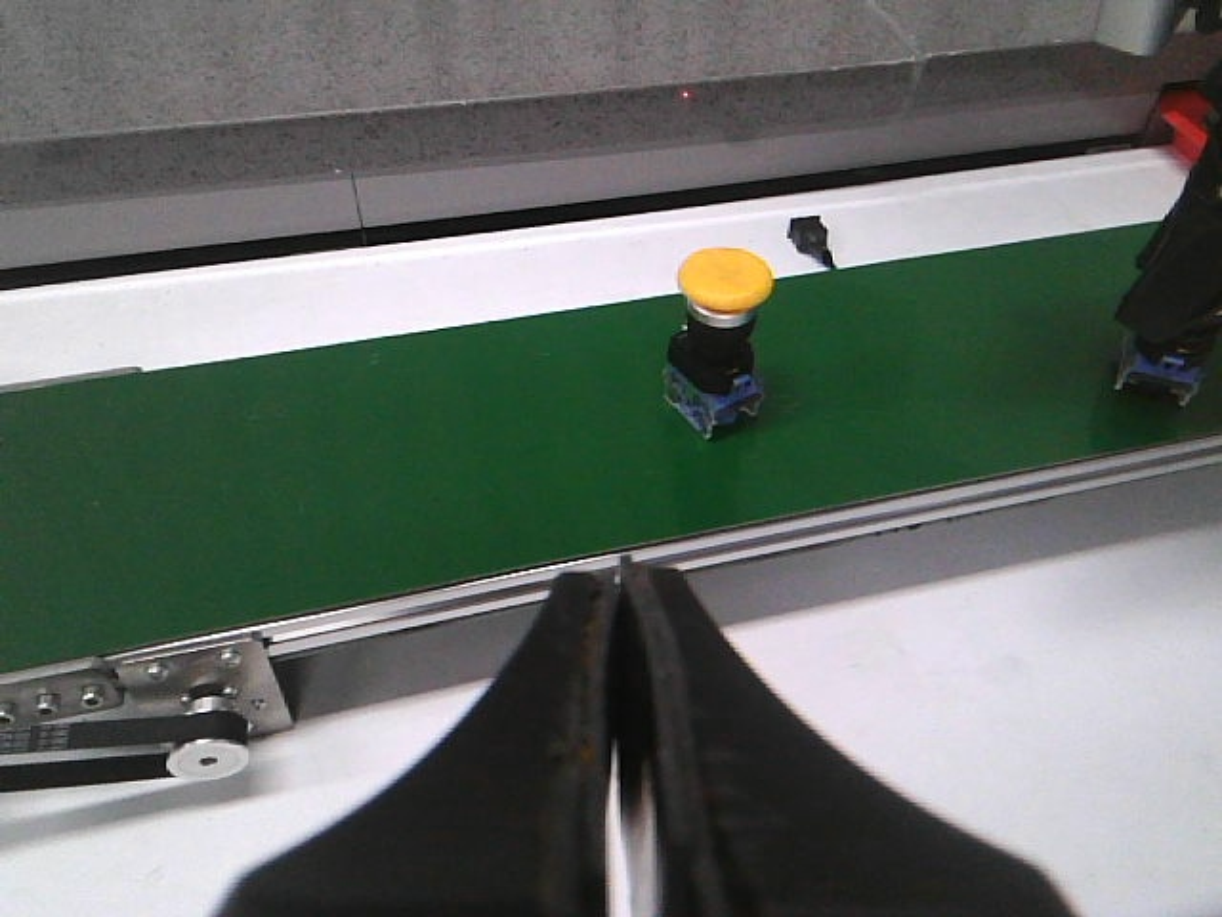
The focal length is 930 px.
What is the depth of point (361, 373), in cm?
43.2
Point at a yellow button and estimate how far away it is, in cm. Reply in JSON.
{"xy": [718, 277], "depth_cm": 35.4}
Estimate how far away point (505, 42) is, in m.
0.616
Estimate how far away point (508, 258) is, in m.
0.613
